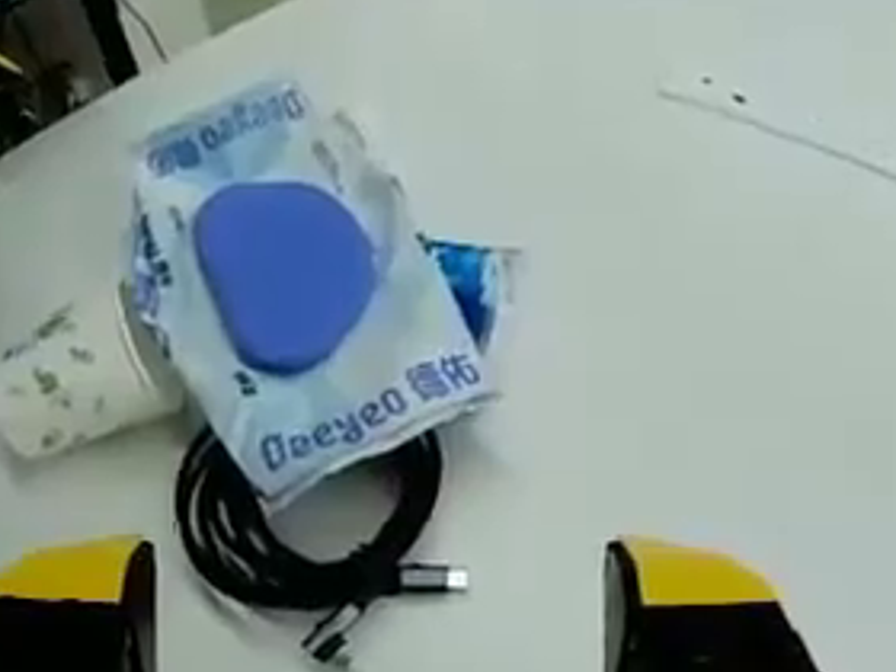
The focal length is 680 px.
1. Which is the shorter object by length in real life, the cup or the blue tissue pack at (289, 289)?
The cup.
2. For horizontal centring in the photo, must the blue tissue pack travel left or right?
Right.
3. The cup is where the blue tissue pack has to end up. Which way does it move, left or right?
Left.
